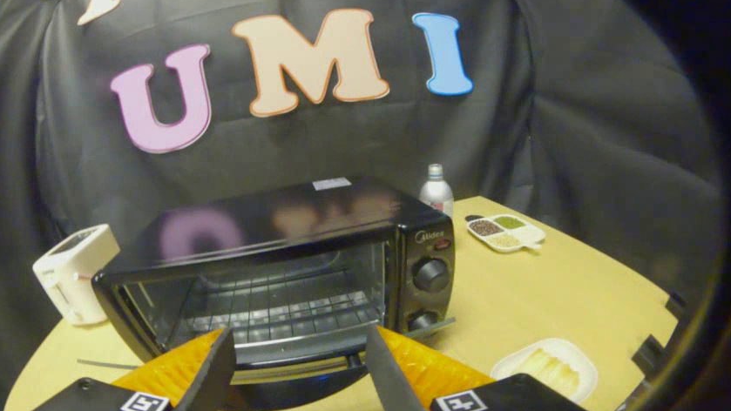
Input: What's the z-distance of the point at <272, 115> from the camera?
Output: ~64.4 cm.
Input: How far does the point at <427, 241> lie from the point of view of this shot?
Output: ~23.9 cm.
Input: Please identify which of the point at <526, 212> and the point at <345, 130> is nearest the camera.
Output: The point at <345, 130>.
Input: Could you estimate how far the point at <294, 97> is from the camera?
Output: ~64.0 cm.
